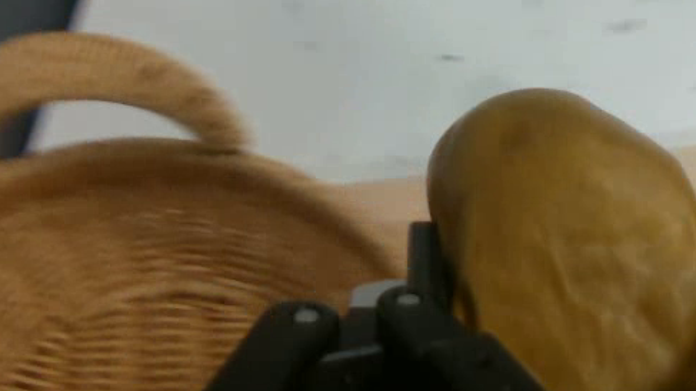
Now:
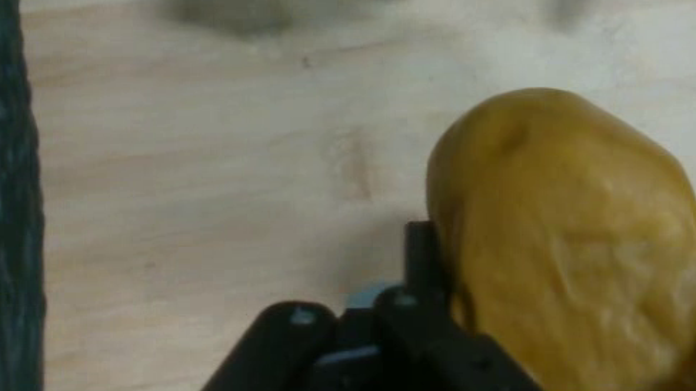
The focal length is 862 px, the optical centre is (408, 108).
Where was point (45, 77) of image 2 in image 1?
out of view
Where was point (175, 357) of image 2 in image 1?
out of view
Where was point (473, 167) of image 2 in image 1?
moved
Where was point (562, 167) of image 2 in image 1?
moved
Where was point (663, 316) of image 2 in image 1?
moved
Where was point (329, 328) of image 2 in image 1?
on the gripper
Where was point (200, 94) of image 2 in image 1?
out of view
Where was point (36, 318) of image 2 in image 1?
out of view
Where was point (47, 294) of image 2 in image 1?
out of view
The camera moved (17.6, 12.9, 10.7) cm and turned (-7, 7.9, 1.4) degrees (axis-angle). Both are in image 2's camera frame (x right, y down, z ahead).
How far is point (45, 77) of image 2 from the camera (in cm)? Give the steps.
Match in image 1: out of view, so can't triangulate
Estimated depth ≈ 25.0 cm
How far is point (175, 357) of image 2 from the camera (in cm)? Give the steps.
Match in image 1: out of view, so can't triangulate
Estimated depth ≈ 23.7 cm
